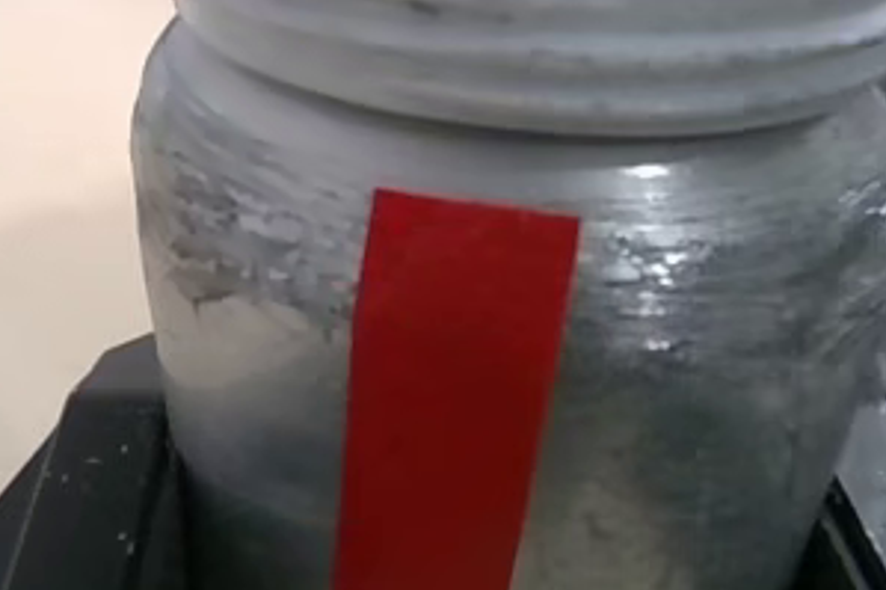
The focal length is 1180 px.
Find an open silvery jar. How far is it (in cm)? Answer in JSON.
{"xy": [520, 463], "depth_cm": 5.8}
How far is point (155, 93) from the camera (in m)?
0.065
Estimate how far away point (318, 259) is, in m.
0.058
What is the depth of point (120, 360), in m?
0.080
